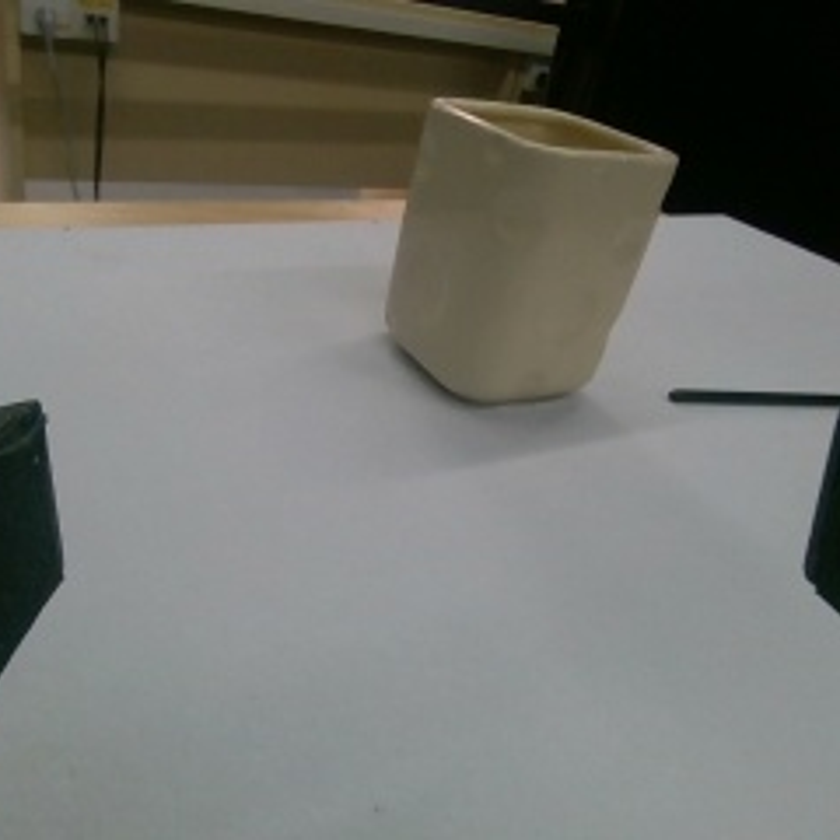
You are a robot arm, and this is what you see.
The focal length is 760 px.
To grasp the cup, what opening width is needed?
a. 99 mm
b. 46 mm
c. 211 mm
a
